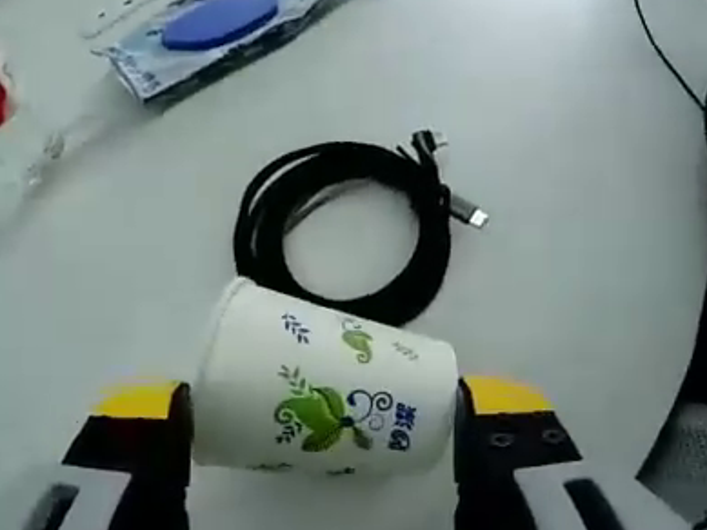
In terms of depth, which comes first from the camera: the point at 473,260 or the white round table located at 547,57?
The point at 473,260.

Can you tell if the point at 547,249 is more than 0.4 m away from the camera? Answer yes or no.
No.

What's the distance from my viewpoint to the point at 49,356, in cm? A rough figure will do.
17 cm.

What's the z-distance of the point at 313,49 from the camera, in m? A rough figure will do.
0.25 m.

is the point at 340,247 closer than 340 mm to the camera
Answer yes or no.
Yes.

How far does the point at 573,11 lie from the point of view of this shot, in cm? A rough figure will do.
29 cm.

